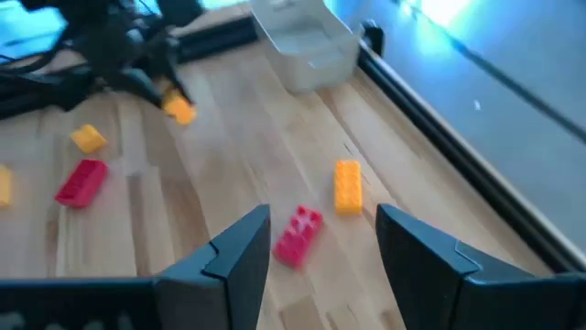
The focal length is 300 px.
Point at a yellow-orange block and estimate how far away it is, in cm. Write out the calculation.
Location: (347, 186)
Opposite edges: (348, 159), (348, 215)
Span in the image = 215 - 159 = 56 px
Real span ~ 7.1 cm
Depth = focal length * real span / span in the image = 300 * 7.1 / 56 = 38.0 cm
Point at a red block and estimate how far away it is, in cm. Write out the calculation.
Location: (298, 235)
Opposite edges: (284, 263), (313, 210)
Span in the image = sqrt((313 - 284)**2 + (263 - 210)**2) = 60 px
Real span ~ 6.6 cm
Depth = focal length * real span / span in the image = 300 * 6.6 / 60 = 33.0 cm
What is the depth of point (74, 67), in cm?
53.8
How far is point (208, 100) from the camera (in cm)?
49.3
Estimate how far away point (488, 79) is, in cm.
180.4
